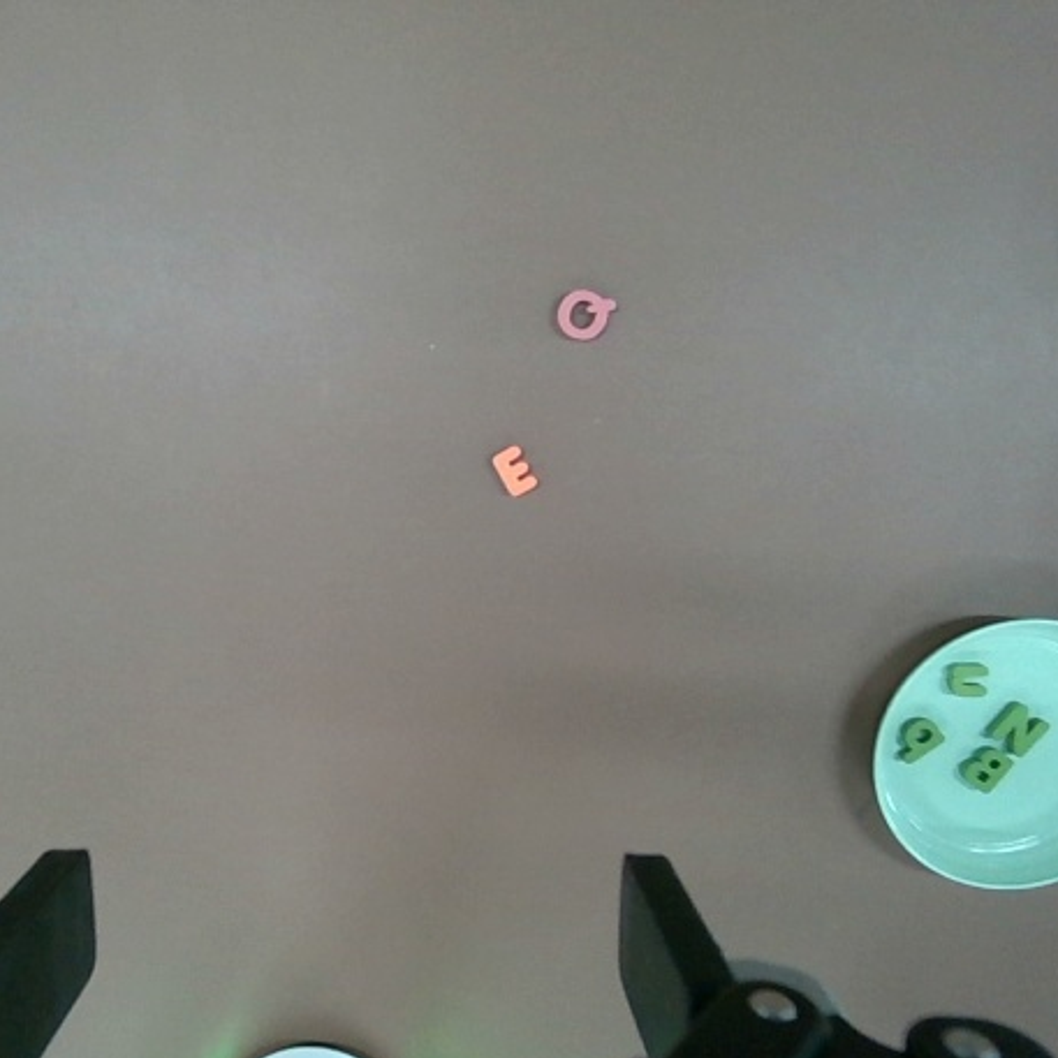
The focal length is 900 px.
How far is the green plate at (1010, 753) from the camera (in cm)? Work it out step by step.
Real size ≈ 19.6 cm
Opposite edges: (1009, 621), (1009, 887)
Size in the image = 887 - 621 = 266 px
Distance = focal length · real size / size in the image = 900 · 19.6 / 266 = 66.3 cm
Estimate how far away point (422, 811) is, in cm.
67.5
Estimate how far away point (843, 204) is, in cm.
59.3
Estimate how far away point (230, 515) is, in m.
0.645
